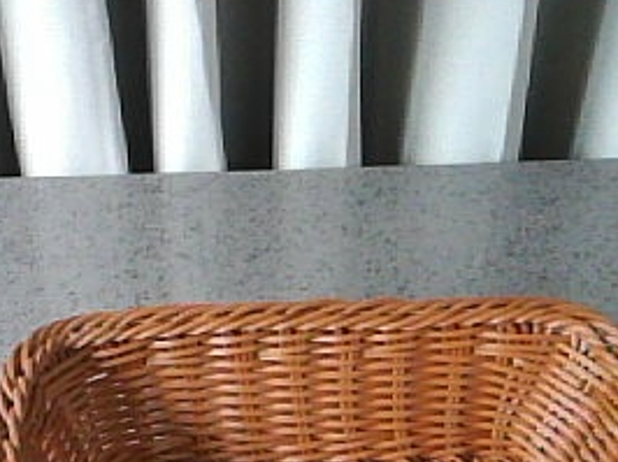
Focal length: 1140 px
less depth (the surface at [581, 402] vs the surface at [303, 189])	the surface at [581, 402]
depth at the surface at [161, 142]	0.66 m
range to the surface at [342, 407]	0.46 m
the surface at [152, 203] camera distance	0.64 m
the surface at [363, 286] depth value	0.58 m
